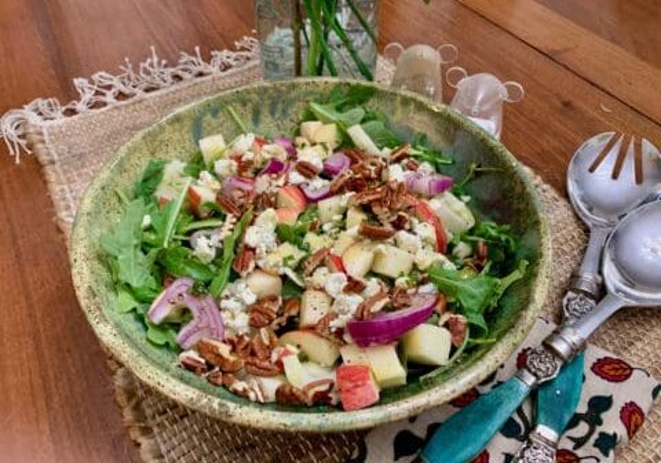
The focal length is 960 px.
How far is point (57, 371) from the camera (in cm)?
64.8
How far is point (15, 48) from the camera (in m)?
0.955
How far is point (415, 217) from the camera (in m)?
0.656
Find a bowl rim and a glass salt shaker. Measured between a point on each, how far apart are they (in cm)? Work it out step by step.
Bowl rim: at (292, 416), depth ≈ 52.6 cm
Glass salt shaker: at (482, 97), depth ≈ 82.5 cm
Offset across the image ≈ 26.4 cm
Depth offset = 82.5 − 52.6 = 29.9 cm
Straight-line distance = √(offset across the image² + depth offset²) = √(26.4² + 29.9²) = 39.9 cm
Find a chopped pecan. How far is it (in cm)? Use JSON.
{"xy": [219, 356], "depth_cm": 58.4}
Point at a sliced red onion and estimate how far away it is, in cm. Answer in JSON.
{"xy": [393, 321], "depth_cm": 57.5}
